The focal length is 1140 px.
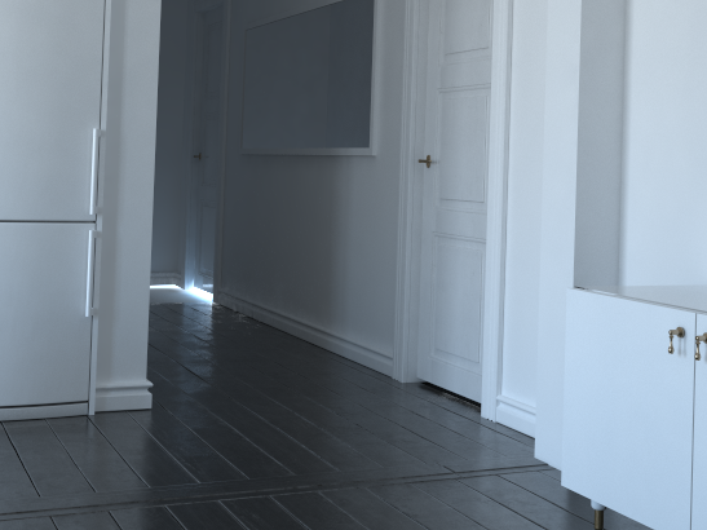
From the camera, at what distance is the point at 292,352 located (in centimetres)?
670

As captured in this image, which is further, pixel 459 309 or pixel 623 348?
pixel 459 309

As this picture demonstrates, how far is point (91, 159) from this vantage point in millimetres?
4815

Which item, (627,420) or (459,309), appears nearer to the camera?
(627,420)

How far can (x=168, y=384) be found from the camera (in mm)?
5639

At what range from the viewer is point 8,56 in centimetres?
462

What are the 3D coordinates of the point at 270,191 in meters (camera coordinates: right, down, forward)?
(-0.57, -0.50, 7.80)

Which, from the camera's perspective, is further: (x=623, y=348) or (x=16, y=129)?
(x=16, y=129)

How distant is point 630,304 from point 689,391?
328mm

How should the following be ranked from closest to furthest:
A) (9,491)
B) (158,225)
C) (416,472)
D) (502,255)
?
(9,491)
(416,472)
(502,255)
(158,225)

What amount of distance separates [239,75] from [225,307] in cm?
174

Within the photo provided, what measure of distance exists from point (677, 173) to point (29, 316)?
2.65m

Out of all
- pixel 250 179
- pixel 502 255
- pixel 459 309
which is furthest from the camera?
pixel 250 179

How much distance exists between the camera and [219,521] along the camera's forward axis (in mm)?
3564

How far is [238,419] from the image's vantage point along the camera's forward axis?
16.2 ft

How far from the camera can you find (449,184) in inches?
219

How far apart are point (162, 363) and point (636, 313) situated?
3480mm

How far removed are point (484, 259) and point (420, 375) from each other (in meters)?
0.86

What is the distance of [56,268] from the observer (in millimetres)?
4788

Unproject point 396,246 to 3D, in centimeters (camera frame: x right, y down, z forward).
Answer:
(22, -10, 599)

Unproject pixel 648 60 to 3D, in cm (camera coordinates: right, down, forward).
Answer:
(107, -74, 404)

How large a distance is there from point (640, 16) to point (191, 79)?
6.03 metres

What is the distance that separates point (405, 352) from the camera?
5.86 metres
